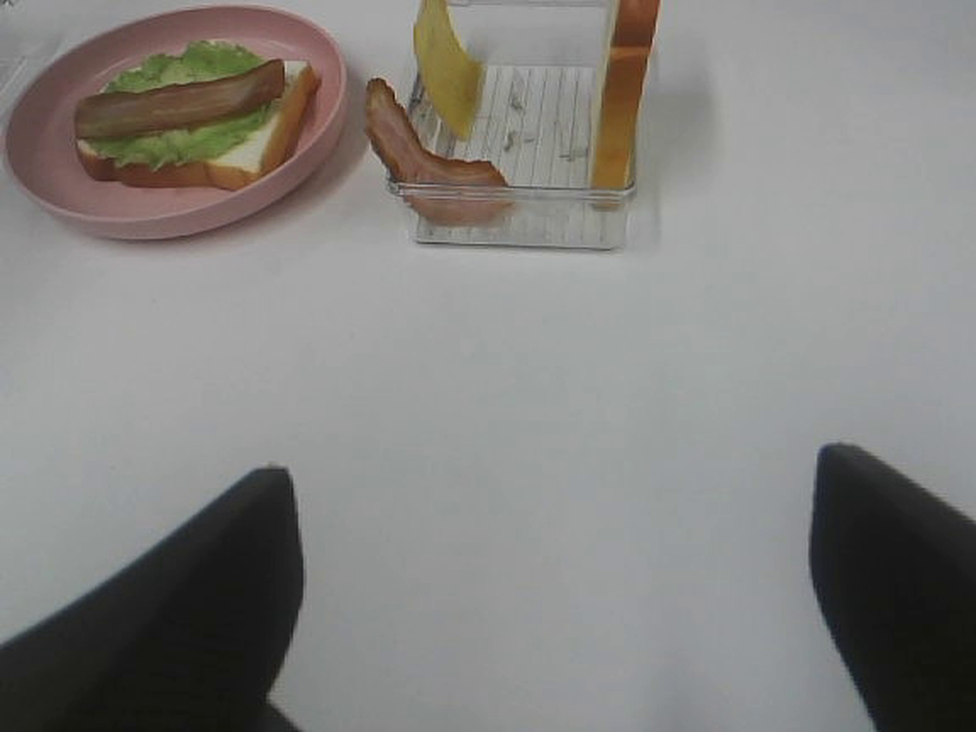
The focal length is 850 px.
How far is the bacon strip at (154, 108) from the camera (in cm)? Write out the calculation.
Real size ~ 12.4 cm
Opposite edges: (74, 124), (284, 83)
Size in pixels = sqrt((284 - 74)**2 + (124 - 83)**2) = 214 px
Depth = focal length * real size / size in pixels = 850 * 12.4 / 214 = 49.3 cm
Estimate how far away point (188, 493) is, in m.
0.387
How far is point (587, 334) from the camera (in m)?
0.437
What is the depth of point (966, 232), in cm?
47.3
